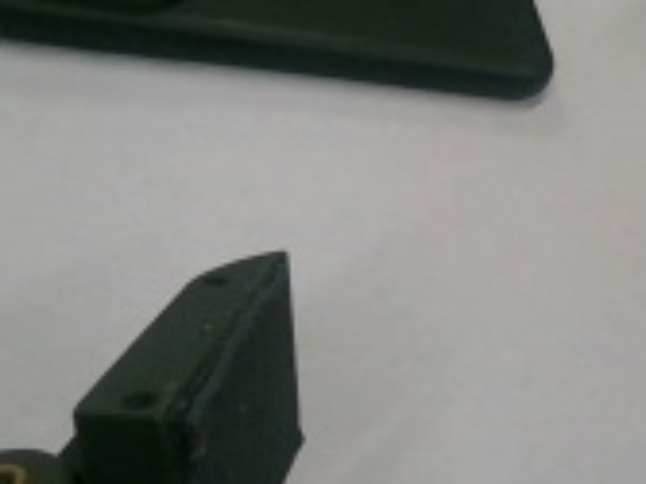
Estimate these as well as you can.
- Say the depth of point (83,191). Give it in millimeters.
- Close to 185 mm.
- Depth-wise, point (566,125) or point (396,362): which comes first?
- Point (396,362) is nearer.
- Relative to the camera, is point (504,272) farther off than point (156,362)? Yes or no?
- yes
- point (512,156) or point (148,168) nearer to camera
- Point (148,168) is closer to the camera.
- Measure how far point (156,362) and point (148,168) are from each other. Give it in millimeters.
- That's roughly 119 mm.
